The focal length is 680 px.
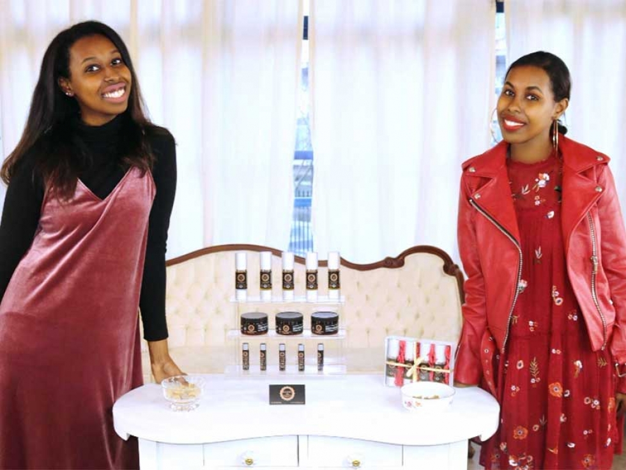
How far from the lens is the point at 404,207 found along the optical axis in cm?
407

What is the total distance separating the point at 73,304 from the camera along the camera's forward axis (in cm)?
193

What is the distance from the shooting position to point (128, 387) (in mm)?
2145

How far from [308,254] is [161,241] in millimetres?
526

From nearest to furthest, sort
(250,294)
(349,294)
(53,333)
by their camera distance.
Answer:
(53,333)
(250,294)
(349,294)

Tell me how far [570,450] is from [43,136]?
6.17 ft

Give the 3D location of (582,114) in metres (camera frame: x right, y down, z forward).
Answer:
(1.57, -0.70, 3.97)

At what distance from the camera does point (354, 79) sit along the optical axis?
157 inches

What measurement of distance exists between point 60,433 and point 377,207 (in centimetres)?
247

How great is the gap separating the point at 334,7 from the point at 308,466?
2.82m

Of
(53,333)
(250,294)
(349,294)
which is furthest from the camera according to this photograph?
(349,294)

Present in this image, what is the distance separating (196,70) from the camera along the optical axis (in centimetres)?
405

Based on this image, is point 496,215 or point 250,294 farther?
point 250,294

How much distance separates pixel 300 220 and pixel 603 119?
1873 millimetres

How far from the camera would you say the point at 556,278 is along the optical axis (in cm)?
208

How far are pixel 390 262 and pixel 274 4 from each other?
5.40 feet

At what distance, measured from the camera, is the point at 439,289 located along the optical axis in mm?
3729

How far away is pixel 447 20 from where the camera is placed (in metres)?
3.94

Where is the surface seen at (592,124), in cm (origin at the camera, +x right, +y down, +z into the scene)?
(163, -65, 398)

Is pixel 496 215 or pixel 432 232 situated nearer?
pixel 496 215

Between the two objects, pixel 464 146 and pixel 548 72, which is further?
pixel 464 146

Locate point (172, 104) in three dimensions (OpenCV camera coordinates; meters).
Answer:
(-0.83, -0.77, 4.04)

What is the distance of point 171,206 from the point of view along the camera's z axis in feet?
6.89
